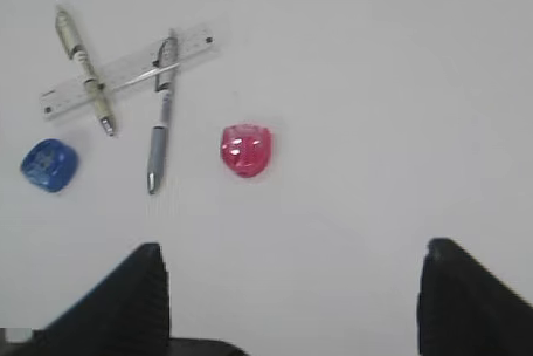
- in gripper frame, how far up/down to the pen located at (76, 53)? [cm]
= 7.0 down
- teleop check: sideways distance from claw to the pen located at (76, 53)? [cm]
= 18.1 to the left
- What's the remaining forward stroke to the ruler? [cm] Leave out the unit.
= 37.7
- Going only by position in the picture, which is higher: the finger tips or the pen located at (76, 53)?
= The pen located at (76, 53)
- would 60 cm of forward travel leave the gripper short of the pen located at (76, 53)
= No
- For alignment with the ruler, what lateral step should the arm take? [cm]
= 13.4 to the left
